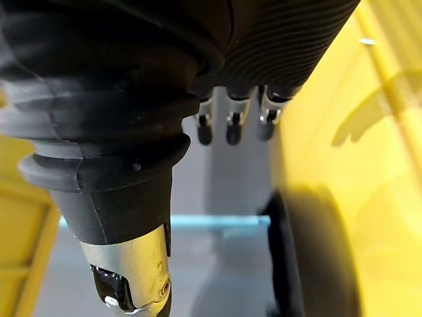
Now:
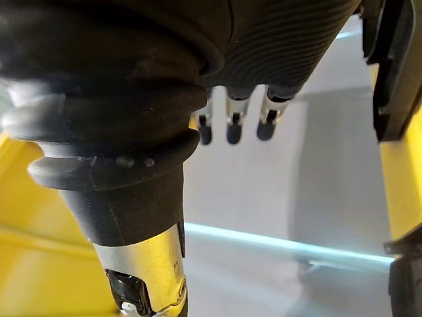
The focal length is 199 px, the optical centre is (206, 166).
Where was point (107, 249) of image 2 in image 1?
on the gripper
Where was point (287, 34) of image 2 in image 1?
on the gripper
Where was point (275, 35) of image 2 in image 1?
on the gripper
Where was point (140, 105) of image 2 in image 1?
on the gripper
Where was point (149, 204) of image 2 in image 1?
on the gripper
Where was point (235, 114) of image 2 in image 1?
on the gripper
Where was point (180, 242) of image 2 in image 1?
on the gripper
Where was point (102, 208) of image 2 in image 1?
on the gripper
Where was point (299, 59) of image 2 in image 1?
on the gripper
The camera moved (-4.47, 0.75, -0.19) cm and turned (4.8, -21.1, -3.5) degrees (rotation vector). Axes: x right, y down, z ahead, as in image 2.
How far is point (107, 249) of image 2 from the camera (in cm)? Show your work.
In image 1: it moves with the camera, so can't triangulate
Depth ≈ 8.2 cm
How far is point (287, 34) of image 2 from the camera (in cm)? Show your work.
In image 1: it moves with the camera, so can't triangulate
Depth ≈ 6.7 cm
